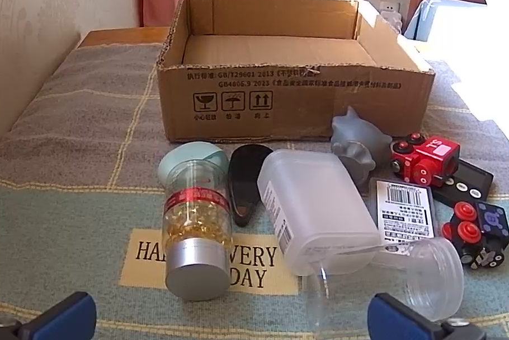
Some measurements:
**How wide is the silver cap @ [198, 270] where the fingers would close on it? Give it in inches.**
1.5 in

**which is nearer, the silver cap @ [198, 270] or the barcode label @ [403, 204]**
the silver cap

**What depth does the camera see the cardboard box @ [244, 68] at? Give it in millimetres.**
336 mm

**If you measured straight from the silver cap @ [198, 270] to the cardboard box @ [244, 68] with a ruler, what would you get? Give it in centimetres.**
17.9 cm

